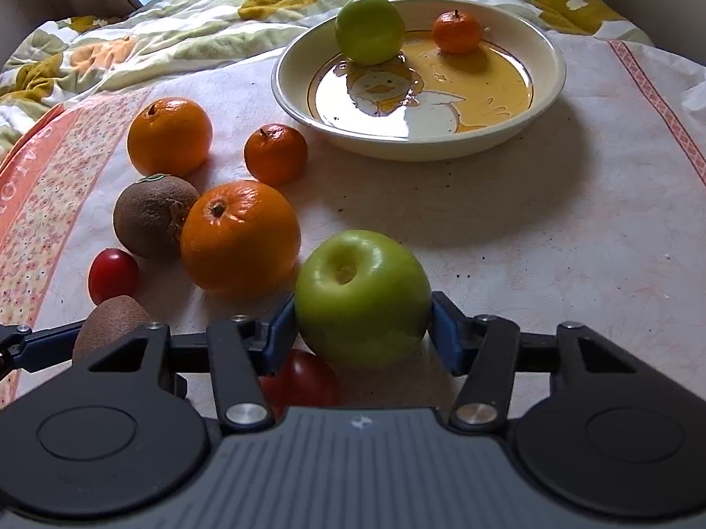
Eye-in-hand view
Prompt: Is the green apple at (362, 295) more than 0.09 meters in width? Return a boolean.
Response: False

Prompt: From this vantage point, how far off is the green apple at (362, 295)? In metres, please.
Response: 0.115 meters.

